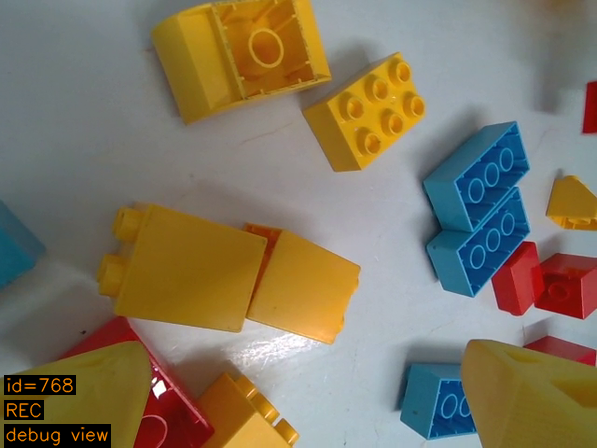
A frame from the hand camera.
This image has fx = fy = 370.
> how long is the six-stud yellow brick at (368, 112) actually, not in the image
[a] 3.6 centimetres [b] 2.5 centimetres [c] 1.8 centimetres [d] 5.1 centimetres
[d]
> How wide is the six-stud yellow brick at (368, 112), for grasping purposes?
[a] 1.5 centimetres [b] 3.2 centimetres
[b]
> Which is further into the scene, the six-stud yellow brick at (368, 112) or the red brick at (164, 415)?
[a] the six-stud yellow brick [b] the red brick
[a]
